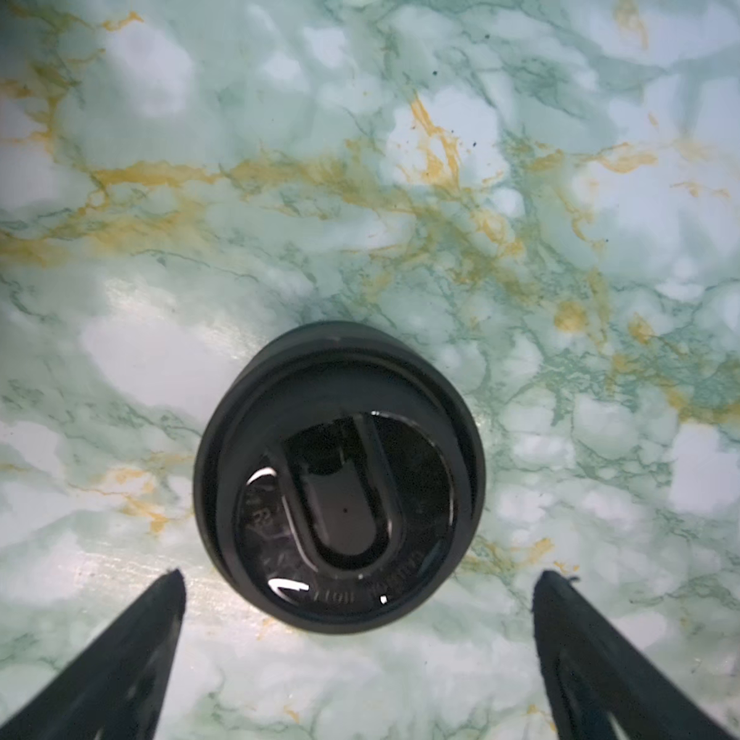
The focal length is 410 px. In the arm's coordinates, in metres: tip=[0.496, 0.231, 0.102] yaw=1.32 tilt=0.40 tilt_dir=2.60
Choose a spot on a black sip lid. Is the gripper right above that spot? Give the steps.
Black sip lid: pixel (341, 456)
Going straight down, the gripper lands at: (342, 547)
Error right in the picture ≈ 0.000 m
Error up in the picture ≈ 0.025 m
Picture right, in the arm's axes = (cos(yaw), sin(yaw)) = (cos(1.32), sin(1.32)) = (0.248, 0.969)
Picture up, in the arm's axes = (-sin(yaw), cos(yaw)) = (-0.969, 0.248)
Move = error right · picture right + error up · picture up = 0.000 · (0.248, 0.969) + 0.025 · (-0.969, 0.248) = (-0.024, 0.006) m
Target = tip + move = (0.496, 0.231) + (-0.024, 0.006) = (0.472, 0.237) m
Distance to move = √((-0.024)² + 0.006²) = 0.025 m
Lined up (within 0.02 m)? 0.025 ≥ 0.02, so no
